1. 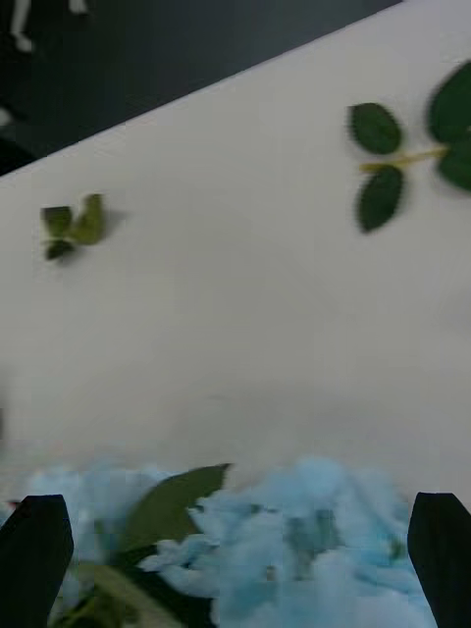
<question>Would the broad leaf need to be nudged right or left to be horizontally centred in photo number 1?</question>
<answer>left</answer>
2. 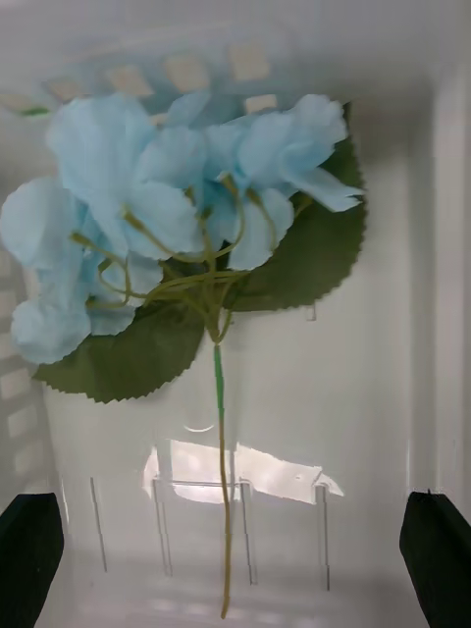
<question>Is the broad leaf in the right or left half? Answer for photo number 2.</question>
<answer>left</answer>
